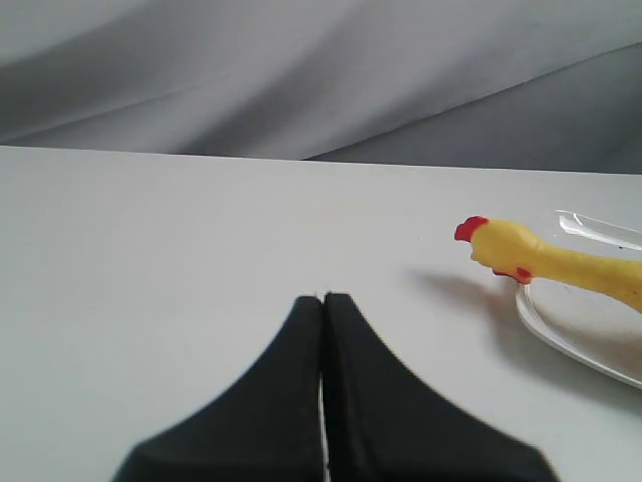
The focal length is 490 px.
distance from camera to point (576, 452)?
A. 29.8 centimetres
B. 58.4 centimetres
A
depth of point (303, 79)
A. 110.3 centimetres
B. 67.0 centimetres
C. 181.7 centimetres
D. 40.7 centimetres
B
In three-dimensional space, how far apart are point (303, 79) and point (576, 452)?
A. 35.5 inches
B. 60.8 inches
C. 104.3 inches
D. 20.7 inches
D
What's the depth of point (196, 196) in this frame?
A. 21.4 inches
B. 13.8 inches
A
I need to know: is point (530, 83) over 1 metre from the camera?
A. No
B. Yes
A
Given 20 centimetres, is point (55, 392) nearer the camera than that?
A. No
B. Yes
A
